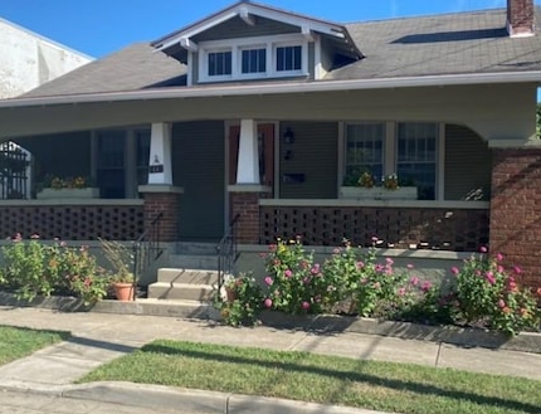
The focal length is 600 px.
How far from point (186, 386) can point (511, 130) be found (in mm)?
6027

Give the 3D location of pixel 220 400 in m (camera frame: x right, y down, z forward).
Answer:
(-0.44, 1.72, 5.31)

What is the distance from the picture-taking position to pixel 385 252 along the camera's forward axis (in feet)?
30.6

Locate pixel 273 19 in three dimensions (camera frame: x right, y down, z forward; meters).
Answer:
(0.06, -3.59, 11.78)

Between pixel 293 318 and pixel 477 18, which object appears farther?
pixel 477 18

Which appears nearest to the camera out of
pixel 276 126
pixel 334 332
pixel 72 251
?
pixel 334 332

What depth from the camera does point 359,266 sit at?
861 cm

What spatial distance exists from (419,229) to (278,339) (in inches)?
122

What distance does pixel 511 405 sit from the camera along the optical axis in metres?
5.18

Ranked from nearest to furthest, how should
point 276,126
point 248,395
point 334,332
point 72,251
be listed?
point 248,395 → point 334,332 → point 72,251 → point 276,126

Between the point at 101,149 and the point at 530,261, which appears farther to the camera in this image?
the point at 101,149

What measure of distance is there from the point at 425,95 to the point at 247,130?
2.94m

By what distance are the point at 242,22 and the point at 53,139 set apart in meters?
5.57

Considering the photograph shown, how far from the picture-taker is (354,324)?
27.3 feet

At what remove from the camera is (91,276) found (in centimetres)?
982

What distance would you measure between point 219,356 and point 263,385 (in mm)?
1153

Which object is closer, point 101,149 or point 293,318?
point 293,318

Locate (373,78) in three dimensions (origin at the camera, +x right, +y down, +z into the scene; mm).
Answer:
(1565, -1953, 9319)

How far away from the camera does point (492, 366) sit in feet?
22.2

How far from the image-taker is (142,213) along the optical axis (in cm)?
1106

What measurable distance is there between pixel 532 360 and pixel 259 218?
4.77 m

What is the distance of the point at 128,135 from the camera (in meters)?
14.0

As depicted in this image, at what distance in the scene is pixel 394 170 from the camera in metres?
12.1
